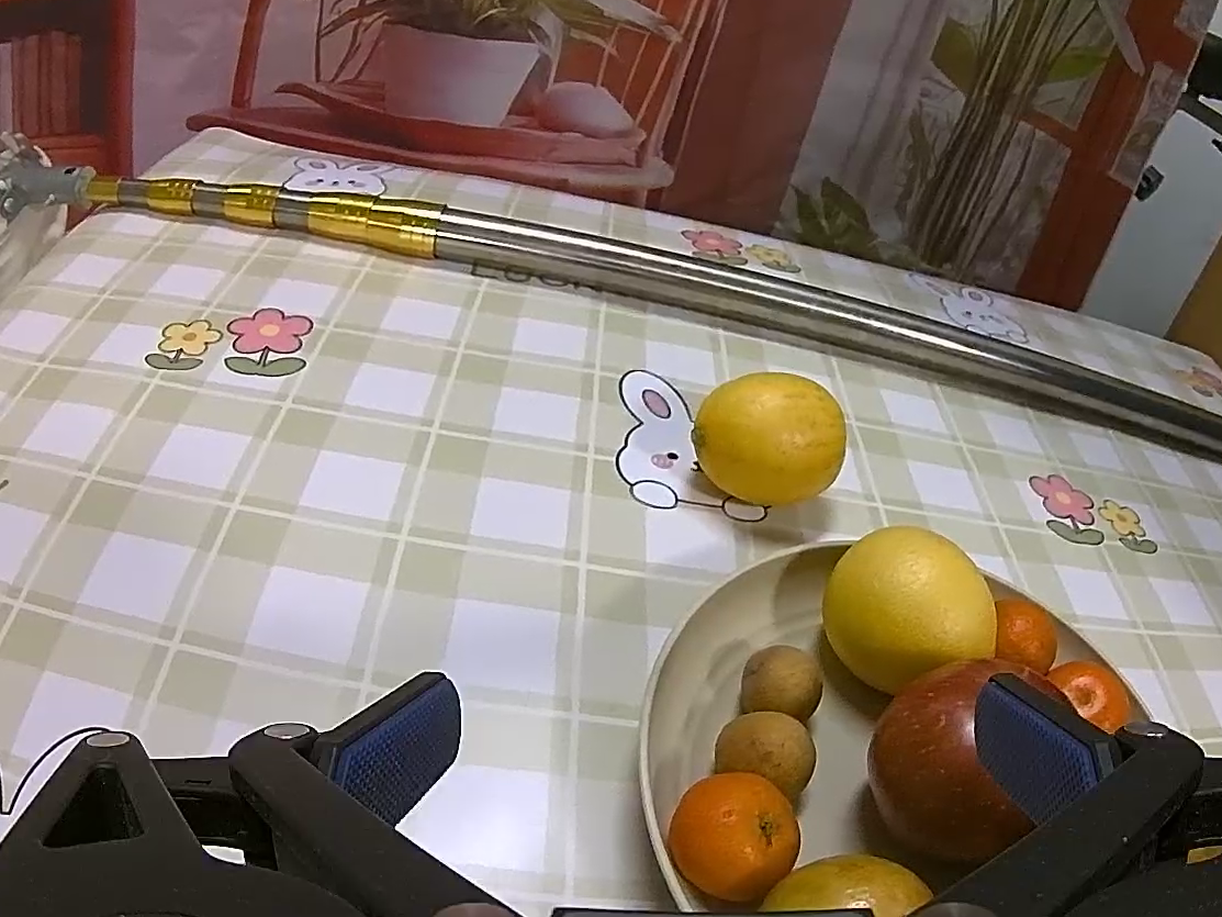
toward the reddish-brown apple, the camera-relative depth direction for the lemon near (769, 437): closer
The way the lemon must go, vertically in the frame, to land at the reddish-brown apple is down.
